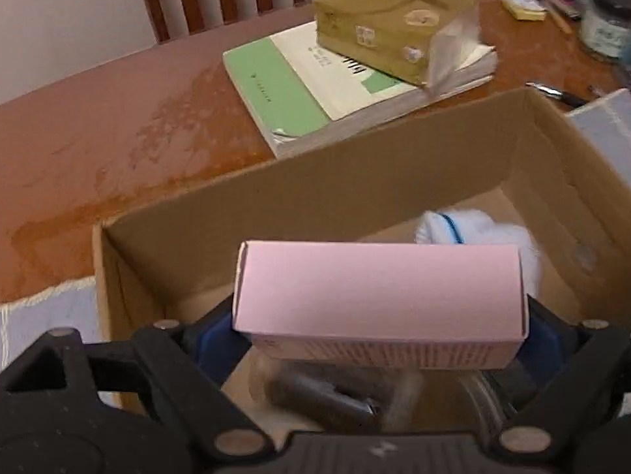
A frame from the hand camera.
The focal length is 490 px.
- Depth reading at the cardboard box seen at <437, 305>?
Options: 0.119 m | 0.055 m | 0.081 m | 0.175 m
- 0.119 m
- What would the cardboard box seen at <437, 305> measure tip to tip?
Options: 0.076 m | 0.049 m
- 0.076 m
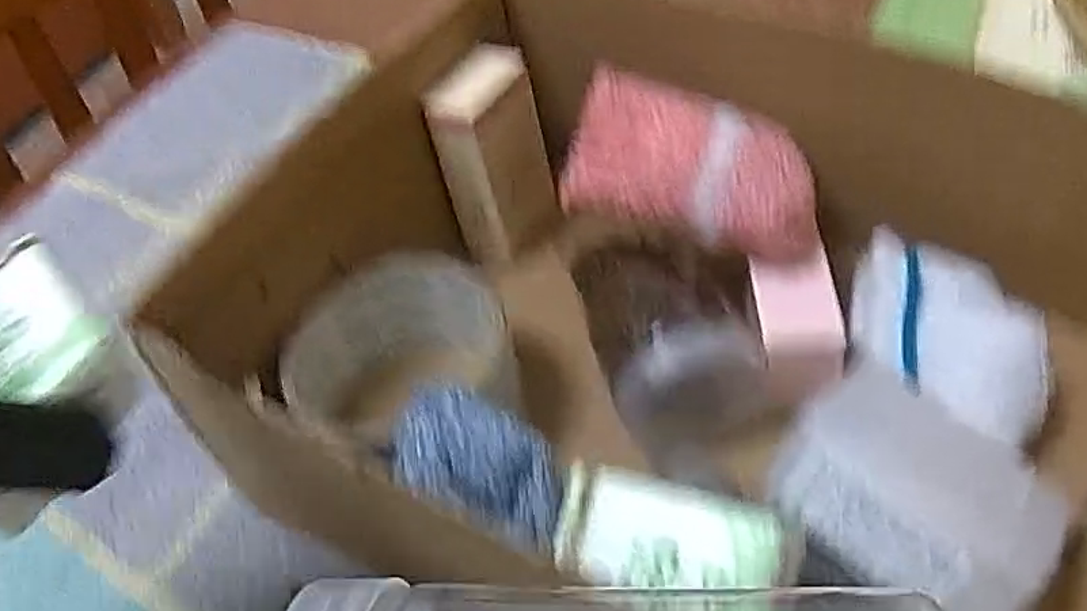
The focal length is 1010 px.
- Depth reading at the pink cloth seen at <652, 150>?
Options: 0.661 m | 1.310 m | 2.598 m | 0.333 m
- 0.333 m
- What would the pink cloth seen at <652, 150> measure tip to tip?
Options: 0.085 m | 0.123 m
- 0.085 m
